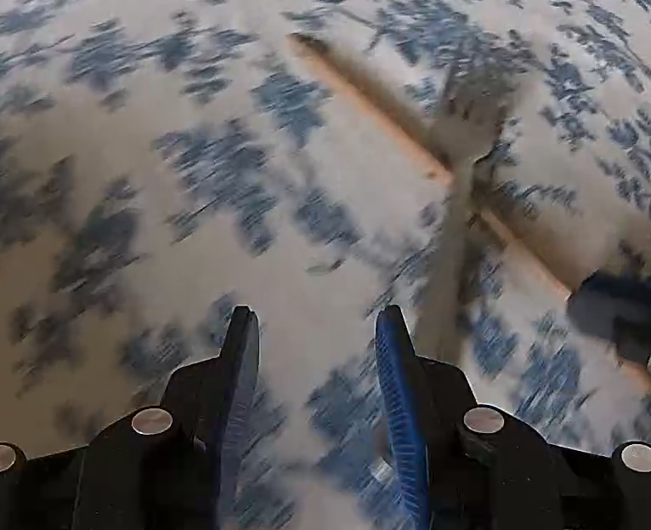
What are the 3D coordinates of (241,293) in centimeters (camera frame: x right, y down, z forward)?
(-2.6, 0.9, 16.1)

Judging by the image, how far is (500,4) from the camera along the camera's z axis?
0.854 feet

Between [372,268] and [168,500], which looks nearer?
[168,500]

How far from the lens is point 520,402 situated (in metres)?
0.16

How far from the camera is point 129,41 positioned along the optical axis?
20.8 cm

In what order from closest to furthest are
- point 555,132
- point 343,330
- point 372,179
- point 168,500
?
point 168,500 < point 343,330 < point 372,179 < point 555,132

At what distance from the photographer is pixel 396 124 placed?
0.666 feet

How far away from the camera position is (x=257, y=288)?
16.3 centimetres

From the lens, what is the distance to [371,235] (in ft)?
0.58

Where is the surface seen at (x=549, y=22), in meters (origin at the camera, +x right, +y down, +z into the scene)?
(0.132, -0.137, 0.260)

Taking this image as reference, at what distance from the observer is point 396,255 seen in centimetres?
17.5

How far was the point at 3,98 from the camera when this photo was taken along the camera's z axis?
0.18 m

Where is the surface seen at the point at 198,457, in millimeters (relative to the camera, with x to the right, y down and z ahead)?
(-21, 32, 81)

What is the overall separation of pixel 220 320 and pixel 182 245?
0.095ft

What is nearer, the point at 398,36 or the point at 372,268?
the point at 372,268

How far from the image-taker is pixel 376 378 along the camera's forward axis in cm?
15.4

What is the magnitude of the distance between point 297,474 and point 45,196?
0.12 metres

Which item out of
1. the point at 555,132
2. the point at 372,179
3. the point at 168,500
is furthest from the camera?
the point at 555,132

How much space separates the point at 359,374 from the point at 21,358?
0.10 m

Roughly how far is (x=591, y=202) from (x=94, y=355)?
0.20 metres

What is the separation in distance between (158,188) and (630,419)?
0.18m

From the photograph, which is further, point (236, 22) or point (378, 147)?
point (236, 22)

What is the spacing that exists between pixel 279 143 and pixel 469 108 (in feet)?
0.28
